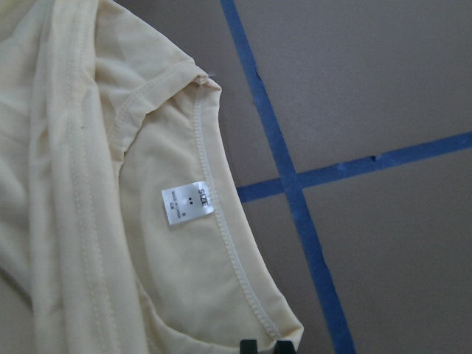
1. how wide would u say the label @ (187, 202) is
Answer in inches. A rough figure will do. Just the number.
1
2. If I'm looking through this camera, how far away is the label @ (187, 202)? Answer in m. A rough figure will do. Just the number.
0.19
